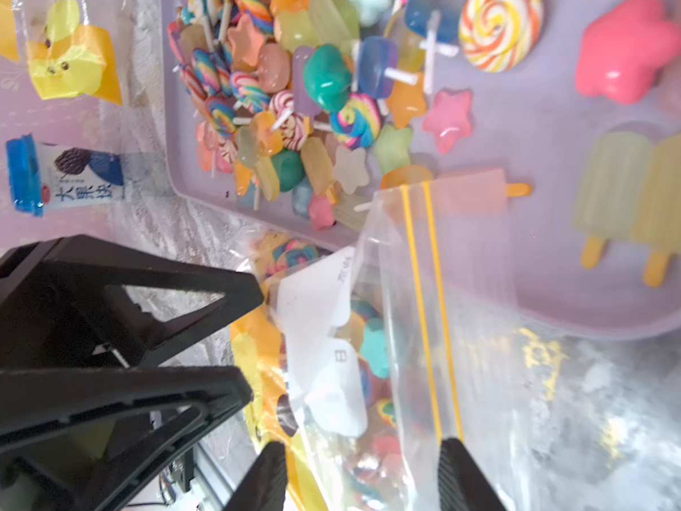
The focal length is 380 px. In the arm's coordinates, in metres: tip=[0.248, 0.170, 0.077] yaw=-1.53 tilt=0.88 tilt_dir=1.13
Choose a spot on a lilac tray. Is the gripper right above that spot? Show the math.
Lilac tray: pixel (540, 127)
Where the gripper would land: (496, 378)
Offset right in the image: about 0.013 m
Offset up in the image: about 0.083 m
Image right, in the arm's axes = (cos(yaw), sin(yaw)) = (cos(-1.53), sin(-1.53)) = (0.041, -0.999)
Image up, in the arm's axes = (-sin(yaw), cos(yaw)) = (0.999, 0.041)
Move = offset right * image right + offset up * image up = 0.013 * (0.041, -0.999) + 0.083 * (0.999, 0.041) = (0.083, -0.010) m
New position = tip + move = (0.248, 0.170) + (0.083, -0.010) = (0.331, 0.160) m
Distance to move = sqrt(0.083^2 + (-0.010)^2) = 0.084 m
Lined up (within 0.02 m)? 0.084 >= 0.02, so no
